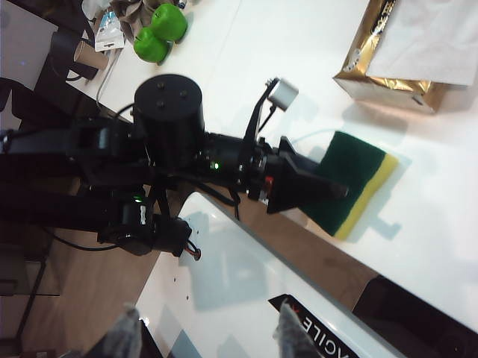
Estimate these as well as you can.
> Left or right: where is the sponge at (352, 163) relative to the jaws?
right
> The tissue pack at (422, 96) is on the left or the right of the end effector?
right
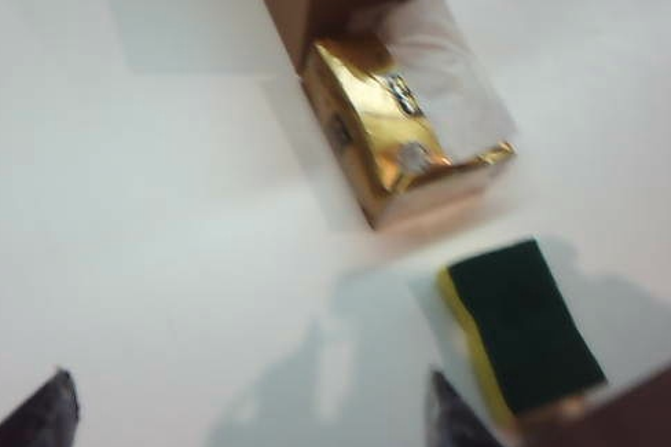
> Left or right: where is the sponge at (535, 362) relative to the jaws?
right
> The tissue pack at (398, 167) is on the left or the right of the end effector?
right
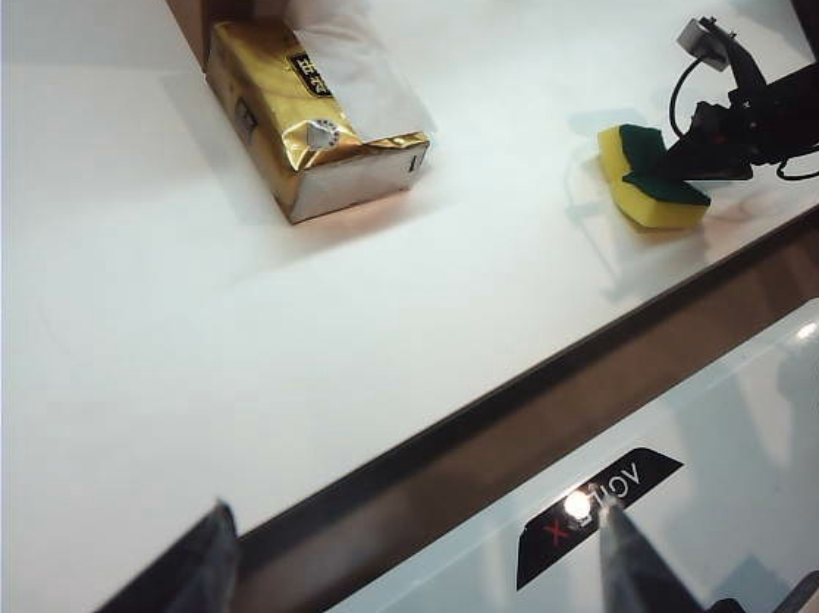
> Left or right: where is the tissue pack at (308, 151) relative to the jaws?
left
